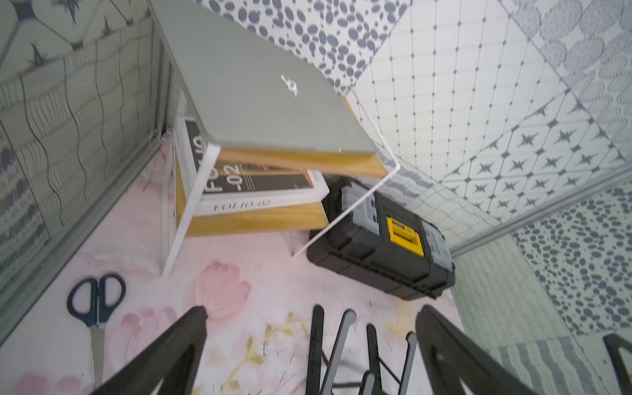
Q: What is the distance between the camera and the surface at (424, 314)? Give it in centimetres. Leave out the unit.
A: 9.1
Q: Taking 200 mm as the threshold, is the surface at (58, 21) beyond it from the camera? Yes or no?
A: Yes.
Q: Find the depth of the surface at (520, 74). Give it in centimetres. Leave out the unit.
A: 48.6
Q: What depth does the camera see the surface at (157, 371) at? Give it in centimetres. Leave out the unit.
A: 6.7
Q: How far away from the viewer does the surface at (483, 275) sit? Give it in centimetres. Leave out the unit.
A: 87.3
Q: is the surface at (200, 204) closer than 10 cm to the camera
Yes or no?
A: No.
